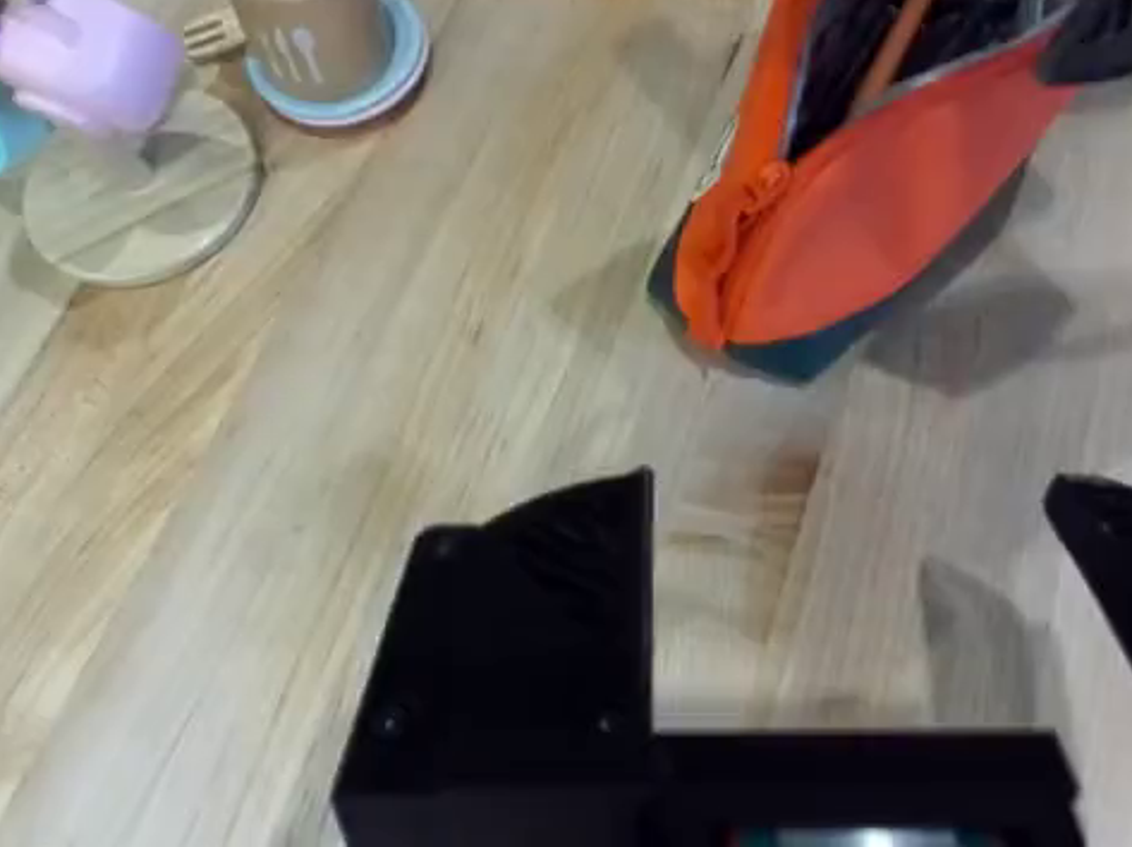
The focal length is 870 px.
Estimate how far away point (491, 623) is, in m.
0.12
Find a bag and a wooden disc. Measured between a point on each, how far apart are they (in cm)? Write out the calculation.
Bag: pixel (869, 214), depth ≈ 28.9 cm
Wooden disc: pixel (116, 183), depth ≈ 37.6 cm
Gap across the image ≈ 30.6 cm
Depth gap = 37.6 - 28.9 = 8.7 cm
Total distance = √(gap across the image² + depth gap²) = √(30.6² + 8.7²) = 31.8 cm
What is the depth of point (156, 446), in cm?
34.3
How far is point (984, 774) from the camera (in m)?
0.08
